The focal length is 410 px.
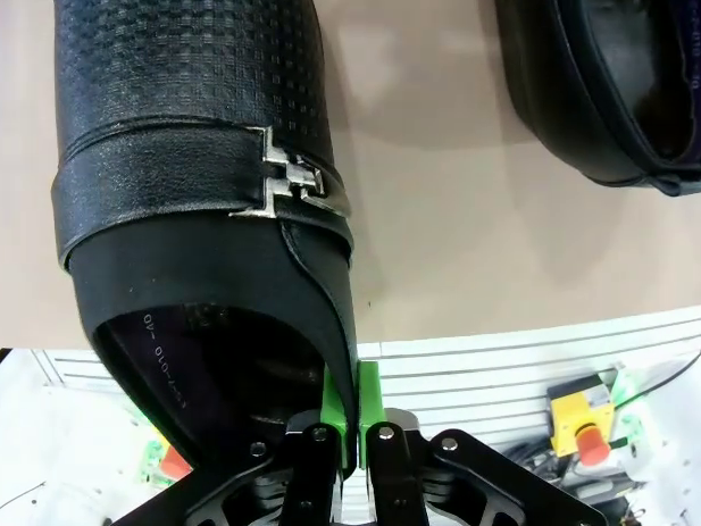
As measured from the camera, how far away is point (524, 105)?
0.543ft

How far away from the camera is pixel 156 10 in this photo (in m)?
0.075

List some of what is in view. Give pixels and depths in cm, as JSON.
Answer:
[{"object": "shoe", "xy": [189, 138], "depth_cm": 7.8}]

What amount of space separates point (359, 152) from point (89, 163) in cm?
13.4

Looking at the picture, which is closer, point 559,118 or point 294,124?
point 294,124

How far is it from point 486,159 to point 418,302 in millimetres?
89

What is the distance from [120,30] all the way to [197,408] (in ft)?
0.352

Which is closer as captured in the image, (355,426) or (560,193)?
(355,426)

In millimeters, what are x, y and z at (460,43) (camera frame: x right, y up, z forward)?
(49, 97, 162)

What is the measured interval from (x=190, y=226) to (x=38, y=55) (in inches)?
7.79

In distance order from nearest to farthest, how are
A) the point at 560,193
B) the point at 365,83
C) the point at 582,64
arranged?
the point at 582,64 → the point at 365,83 → the point at 560,193

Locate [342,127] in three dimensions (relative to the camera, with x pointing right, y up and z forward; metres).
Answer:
(-0.004, 0.063, 0.185)

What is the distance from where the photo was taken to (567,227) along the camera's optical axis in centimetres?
20.4

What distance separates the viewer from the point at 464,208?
0.665 feet

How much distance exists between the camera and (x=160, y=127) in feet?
0.251

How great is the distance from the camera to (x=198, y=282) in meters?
0.077

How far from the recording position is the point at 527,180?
0.193 metres

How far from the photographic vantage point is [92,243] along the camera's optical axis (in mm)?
75
